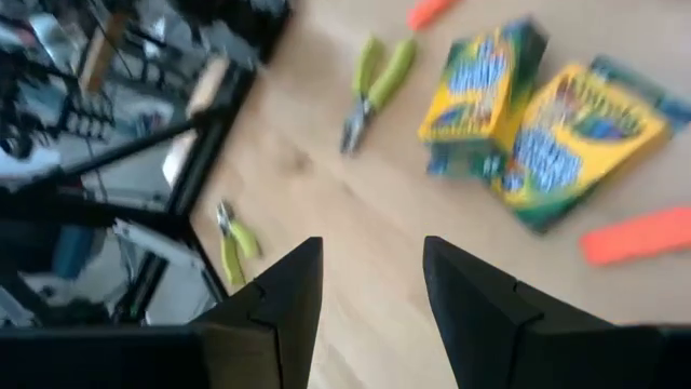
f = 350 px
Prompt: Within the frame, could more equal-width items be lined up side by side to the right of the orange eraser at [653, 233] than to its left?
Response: No.

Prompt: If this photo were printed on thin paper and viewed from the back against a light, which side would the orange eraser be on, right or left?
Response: Left.

